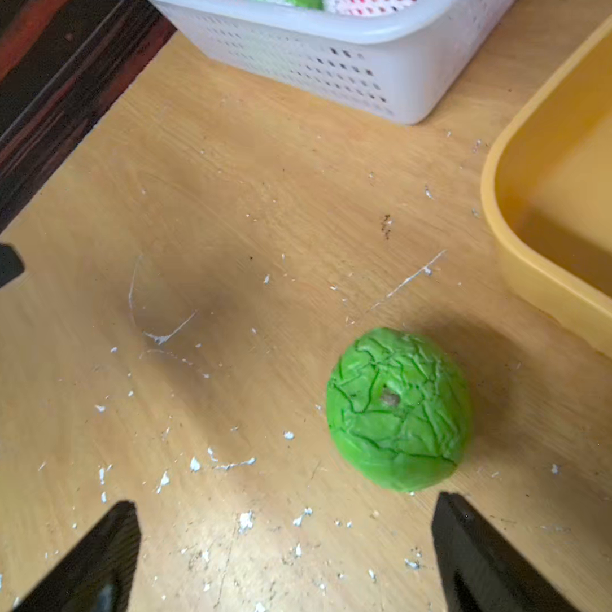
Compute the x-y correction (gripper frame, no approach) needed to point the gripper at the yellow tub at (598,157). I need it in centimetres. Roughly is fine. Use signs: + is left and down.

-18, -6

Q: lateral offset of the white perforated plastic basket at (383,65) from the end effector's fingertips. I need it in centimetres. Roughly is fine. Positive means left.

-6

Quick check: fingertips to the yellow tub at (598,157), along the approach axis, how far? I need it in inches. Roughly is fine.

7

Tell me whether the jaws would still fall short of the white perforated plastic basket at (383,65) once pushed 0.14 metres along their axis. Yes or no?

yes

